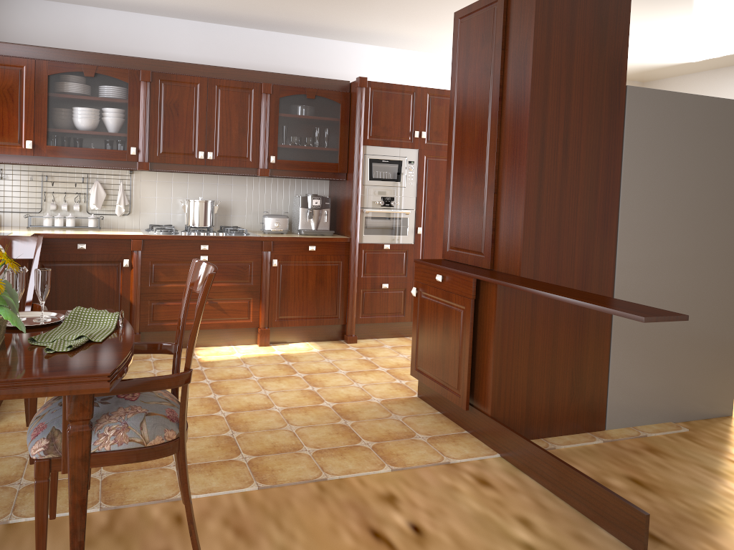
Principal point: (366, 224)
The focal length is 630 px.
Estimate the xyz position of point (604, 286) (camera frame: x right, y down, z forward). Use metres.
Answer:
(1.19, 0.31, 3.17)

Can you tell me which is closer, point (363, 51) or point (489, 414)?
point (489, 414)

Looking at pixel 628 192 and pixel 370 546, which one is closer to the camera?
pixel 370 546

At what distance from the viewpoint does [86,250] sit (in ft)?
13.8

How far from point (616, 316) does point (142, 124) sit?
327 cm

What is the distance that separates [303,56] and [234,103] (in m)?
0.93

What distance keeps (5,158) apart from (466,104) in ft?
9.80

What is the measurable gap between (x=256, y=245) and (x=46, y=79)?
177cm

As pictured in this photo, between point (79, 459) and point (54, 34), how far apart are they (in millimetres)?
4068

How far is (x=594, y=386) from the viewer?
3.19 meters

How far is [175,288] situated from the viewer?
175 inches

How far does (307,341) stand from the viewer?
4849mm

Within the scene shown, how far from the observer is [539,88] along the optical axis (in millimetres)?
2958

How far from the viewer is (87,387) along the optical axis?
4.34 feet

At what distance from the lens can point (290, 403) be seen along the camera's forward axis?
135 inches

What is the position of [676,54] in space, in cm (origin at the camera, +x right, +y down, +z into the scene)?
(261, -144, 534)

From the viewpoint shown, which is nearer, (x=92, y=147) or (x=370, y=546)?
(x=370, y=546)

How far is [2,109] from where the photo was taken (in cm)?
409

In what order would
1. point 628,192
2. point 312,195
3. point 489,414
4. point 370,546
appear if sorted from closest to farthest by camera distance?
point 370,546 → point 489,414 → point 628,192 → point 312,195

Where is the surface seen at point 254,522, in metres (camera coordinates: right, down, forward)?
(-0.39, 1.04, 2.22)

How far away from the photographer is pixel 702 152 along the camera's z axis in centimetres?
337

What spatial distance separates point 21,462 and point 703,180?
3.52m

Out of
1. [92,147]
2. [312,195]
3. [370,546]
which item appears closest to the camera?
[370,546]
